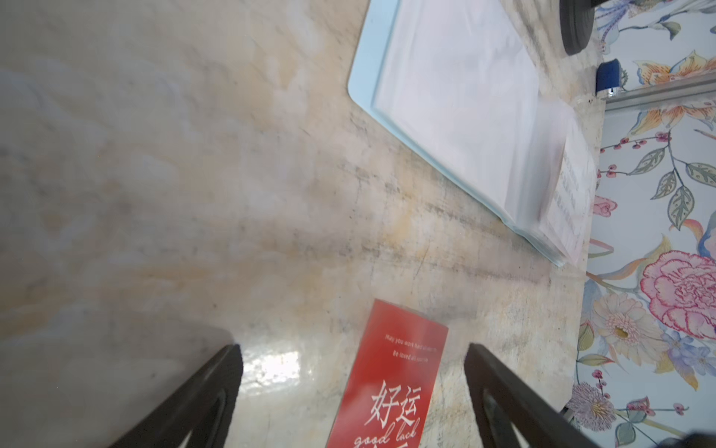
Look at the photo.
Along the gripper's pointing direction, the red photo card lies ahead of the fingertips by 2.4 cm.
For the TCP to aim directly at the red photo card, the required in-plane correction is 1.6 cm to the right and 8.3 cm down.
